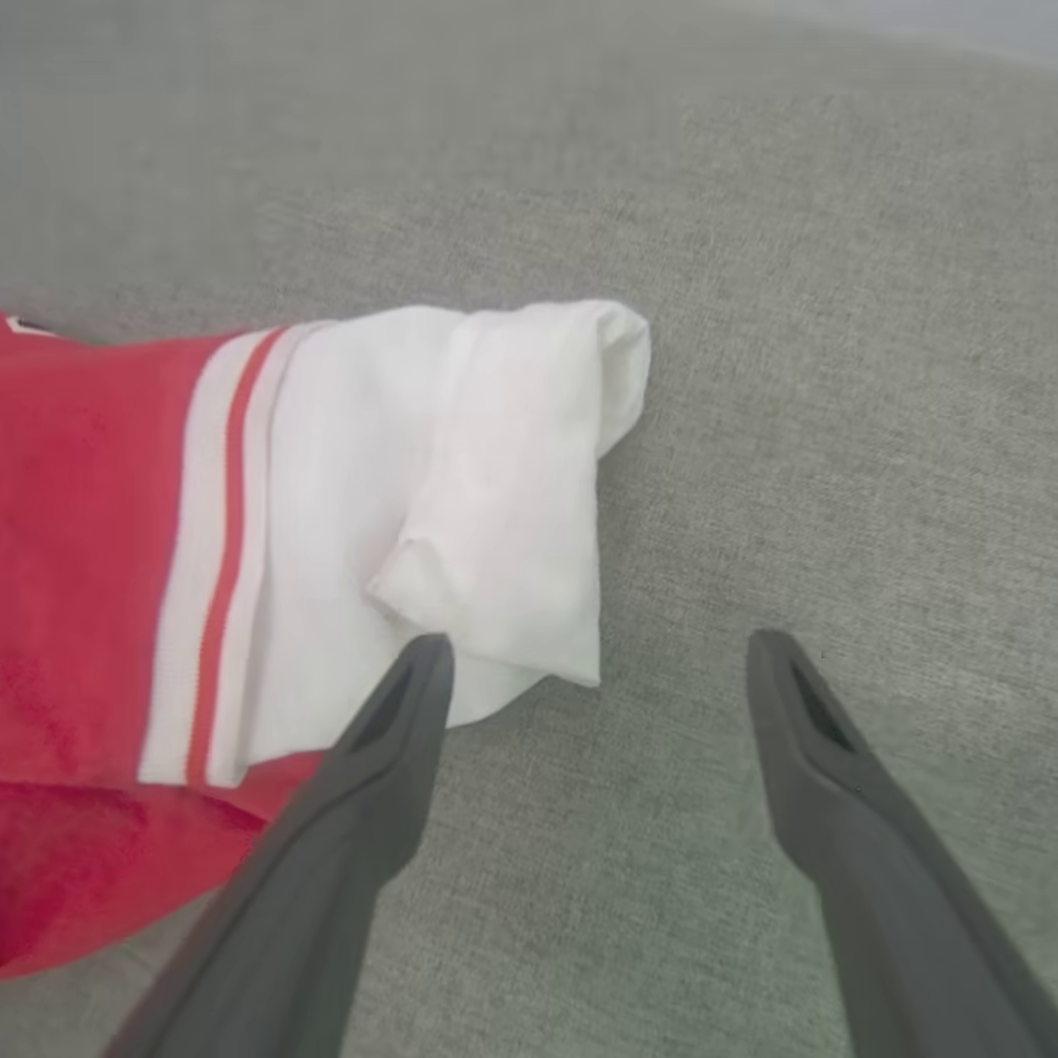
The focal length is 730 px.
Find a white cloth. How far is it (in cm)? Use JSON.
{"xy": [451, 413], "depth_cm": 14.0}
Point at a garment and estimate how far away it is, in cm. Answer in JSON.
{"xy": [53, 567], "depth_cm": 13.6}
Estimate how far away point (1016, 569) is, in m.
0.167
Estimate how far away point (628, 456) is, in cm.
18.0
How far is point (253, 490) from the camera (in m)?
0.142
